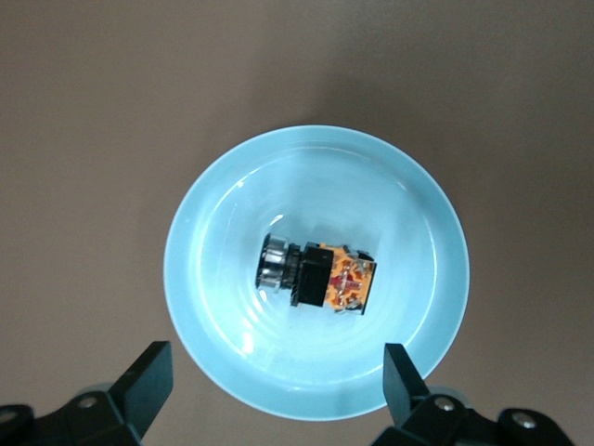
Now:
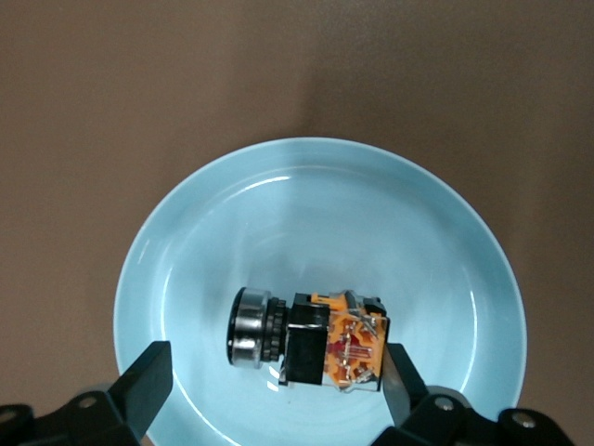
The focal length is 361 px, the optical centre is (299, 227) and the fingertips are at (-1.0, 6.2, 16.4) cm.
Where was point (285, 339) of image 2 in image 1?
[299, 273]
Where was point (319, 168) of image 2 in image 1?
[328, 149]
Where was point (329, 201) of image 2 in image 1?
[335, 175]
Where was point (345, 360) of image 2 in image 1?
[341, 290]
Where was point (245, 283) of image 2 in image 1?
[270, 232]
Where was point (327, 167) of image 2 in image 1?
[334, 149]
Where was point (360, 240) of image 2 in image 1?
[357, 207]
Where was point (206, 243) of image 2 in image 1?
[239, 202]
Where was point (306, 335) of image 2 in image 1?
[315, 270]
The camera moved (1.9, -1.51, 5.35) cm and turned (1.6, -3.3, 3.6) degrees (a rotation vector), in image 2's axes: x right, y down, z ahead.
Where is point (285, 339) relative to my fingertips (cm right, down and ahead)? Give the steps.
In image 1: (299, 273)
Lens distortion: small
Without the rotation = (299, 273) rotated by (-1.6, 3.3, -3.6) degrees = (323, 283)
Disparity in y = 283 - 339 = -56 px
Pixels from centre = 283 - 227 = 56 px
Depth = (focal length × move down - pixels from centre × move ahead) / disparity = (361 × (-1.51) - 56 × 5.35) / (-56) = (-545.11 - 299.6) / (-56) = -844.71 / (-56) = 15.1 cm
Right of the camera = (x - centre x) × depth / focal length = (285 - 299) × 15.1 / 361 = -0.6 cm
Down from the camera = (y - centre y) × depth / focal length = (339 - 227) × 15.1 / 361 = 4.7 cm
Offset = (right, down, depth) - fingertips = (-0.6, 4.7, 15.1) - (-1.0, 6.2, 16.4) = (0.4, -1.5, -1.3) cm
Is that point where the fingertips would close? maybe
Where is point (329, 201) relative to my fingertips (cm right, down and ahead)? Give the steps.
In image 1: (335, 175)
Lens distortion: small
Without the rotation = (335, 175) rotated by (-1.6, 3.3, -3.6) degrees = (353, 182)
Disparity in x = 353 - 329 = 24 px
Pixels from centre = 353 - 299 = 54 px
Depth = (focal length × move right - pixels from centre × move ahead) / disparity = (361 × 1.9 - 54 × 5.35) / 24 = (685.9 - 288.9) / 24 = 397 / 24 = 16.5 cm
Right of the camera = (x - centre x) × depth / focal length = (329 - 299) × 16.5 / 361 = 1.4 cm
Down from the camera = (y - centre y) × depth / focal length = (201 - 227) × 16.5 / 361 = -1.2 cm
Offset = (right, down, depth) - fingertips = (1.4, -1.2, 16.5) - (-1.0, 6.2, 16.4) = (2.4, -7.4, 0.1) cm
Is that point where the fingertips would close? no
